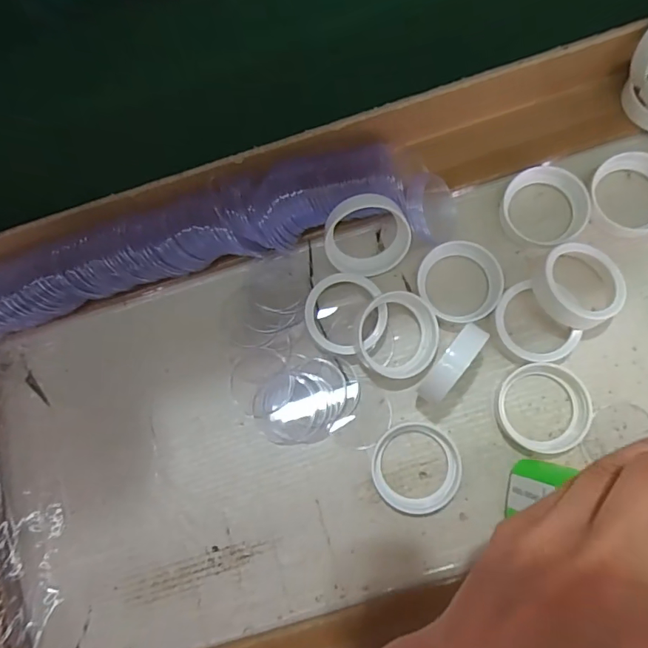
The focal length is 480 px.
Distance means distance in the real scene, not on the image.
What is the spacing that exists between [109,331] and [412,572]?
0.829 ft

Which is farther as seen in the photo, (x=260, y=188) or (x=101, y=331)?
(x=101, y=331)

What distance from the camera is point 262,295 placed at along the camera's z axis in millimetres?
328

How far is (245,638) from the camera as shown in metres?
0.291

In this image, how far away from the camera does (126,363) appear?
33.0 centimetres

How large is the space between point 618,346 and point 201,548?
0.294m

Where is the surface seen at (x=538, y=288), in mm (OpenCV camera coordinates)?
(134, -22, 298)

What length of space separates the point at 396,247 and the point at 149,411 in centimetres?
19.8

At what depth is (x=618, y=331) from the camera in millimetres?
304

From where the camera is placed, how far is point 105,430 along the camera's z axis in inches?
12.71

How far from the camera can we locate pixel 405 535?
0.296m

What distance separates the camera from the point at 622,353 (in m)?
0.302

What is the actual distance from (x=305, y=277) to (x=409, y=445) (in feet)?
0.430

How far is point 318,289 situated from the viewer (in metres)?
0.306

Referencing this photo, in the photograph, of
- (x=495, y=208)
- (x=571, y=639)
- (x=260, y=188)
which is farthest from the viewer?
(x=495, y=208)

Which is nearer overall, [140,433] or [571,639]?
[571,639]

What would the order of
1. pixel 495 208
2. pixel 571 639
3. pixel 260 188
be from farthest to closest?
pixel 495 208 > pixel 260 188 > pixel 571 639

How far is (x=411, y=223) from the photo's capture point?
29.7cm

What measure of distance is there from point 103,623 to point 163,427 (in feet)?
0.411

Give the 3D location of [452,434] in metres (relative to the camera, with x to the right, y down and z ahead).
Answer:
(0.082, 0.070, 0.303)

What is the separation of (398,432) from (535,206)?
0.179 metres

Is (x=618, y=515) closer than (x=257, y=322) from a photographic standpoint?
Yes

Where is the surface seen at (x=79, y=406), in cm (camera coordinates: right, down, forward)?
(-16.9, 5.7, 32.9)
